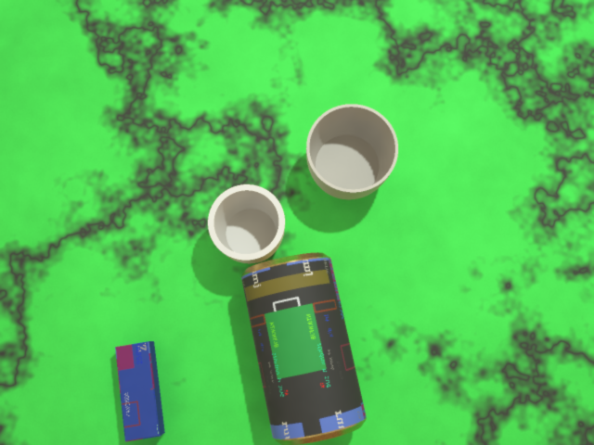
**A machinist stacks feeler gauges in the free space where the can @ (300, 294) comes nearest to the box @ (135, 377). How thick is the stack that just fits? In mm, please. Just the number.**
77

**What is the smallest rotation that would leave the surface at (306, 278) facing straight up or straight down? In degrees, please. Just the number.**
21

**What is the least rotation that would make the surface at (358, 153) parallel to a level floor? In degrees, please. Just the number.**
0

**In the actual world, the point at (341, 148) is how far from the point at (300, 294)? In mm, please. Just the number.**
136

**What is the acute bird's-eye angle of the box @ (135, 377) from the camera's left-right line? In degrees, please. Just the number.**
81

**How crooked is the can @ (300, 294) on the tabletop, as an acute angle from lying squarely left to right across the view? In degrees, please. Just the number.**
78

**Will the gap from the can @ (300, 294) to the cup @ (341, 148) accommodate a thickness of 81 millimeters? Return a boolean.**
False

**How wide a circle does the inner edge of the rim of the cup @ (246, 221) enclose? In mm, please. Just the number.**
46

